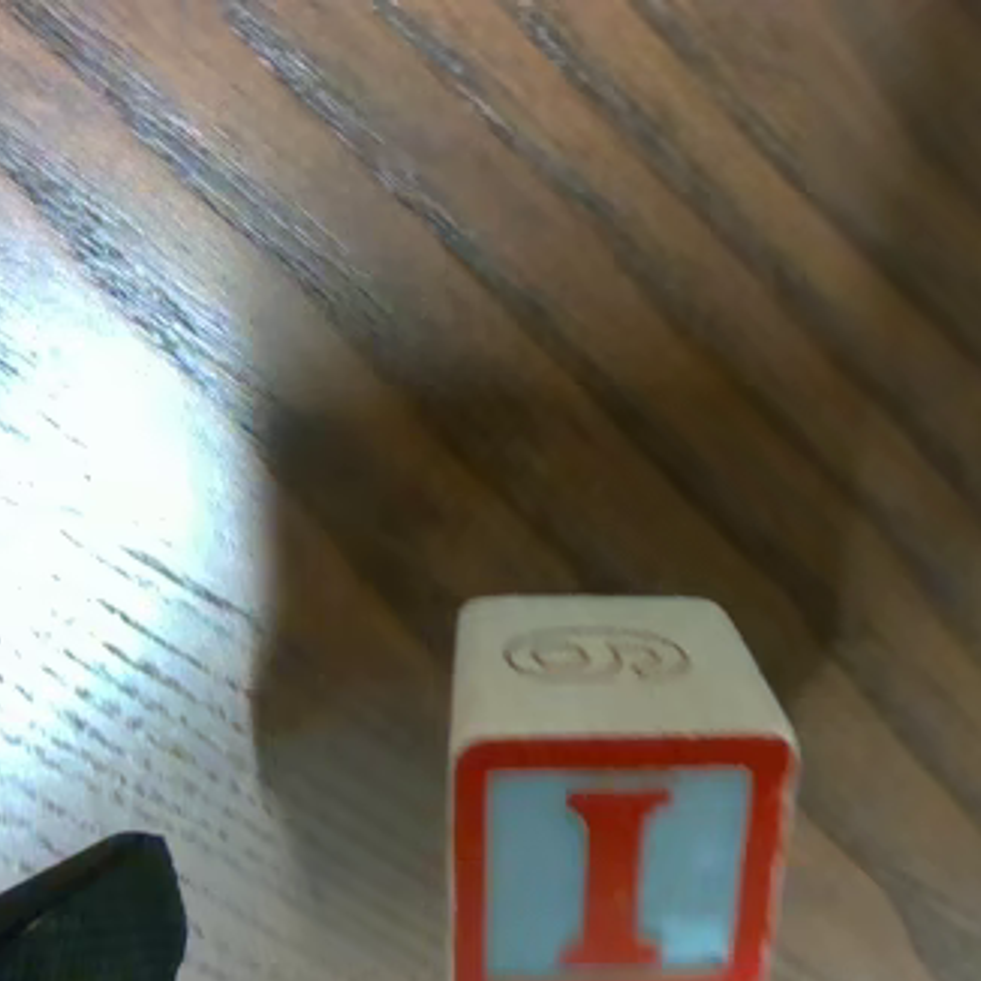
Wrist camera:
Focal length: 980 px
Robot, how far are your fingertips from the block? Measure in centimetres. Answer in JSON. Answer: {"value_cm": 2.3}
